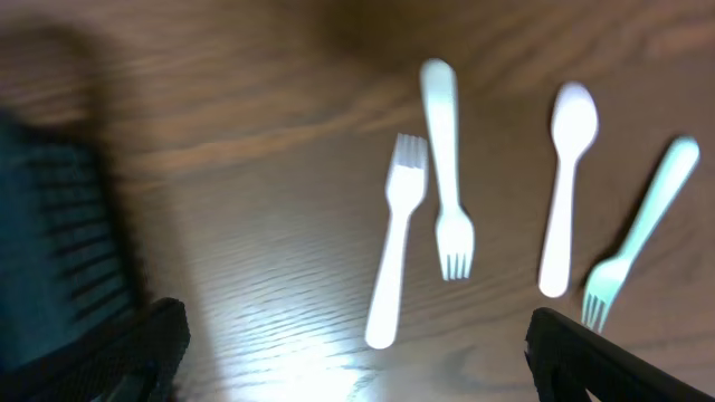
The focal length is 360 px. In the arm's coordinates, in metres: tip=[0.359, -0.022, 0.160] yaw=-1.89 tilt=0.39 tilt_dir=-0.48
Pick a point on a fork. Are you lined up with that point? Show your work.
Fork: pixel (406, 189)
Spot straight below the gripper: (339, 236)
Error right in the image ≈ 0.048 m
Error up in the image ≈ 0.035 m
Image right, in the arm's axes = (cos(yaw), sin(yaw)) = (cos(-1.89), sin(-1.89)) = (-0.314, -0.949)
Image up, in the arm's axes = (-sin(yaw), cos(yaw)) = (0.949, -0.314)
Move = error right × image right + error up × image up = 0.048 × (-0.314, -0.949) + 0.035 × (0.949, -0.314) = (0.018, -0.057) m
Target = tip + move = (0.359, -0.022) + (0.018, -0.057) = (0.377, -0.079) m
Distance to move = √(0.018² + (-0.057)²) = 0.060 m
Lined up (within 0.02 m)? 0.060 ≥ 0.02, so no
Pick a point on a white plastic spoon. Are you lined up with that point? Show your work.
White plastic spoon: pixel (574, 121)
Spot straight below the gripper: (339, 236)
Error right in the image ≈ 0.170 m
Error up in the image ≈ 0.085 m
Image right, in the arm's axes = (cos(yaw), sin(yaw)) = (cos(-1.89), sin(-1.89)) = (-0.314, -0.949)
Image up, in the arm's axes = (-sin(yaw), cos(yaw)) = (0.949, -0.314)
Move = error right × image right + error up × image up = 0.170 × (-0.314, -0.949) + 0.085 × (0.949, -0.314) = (0.027, -0.188) m
Target = tip + move = (0.359, -0.022) + (0.027, -0.188) = (0.386, -0.210) m
Distance to move = √(0.027² + (-0.188)²) = 0.190 m
Lined up (within 0.02 m)? 0.190 ≥ 0.02, so no
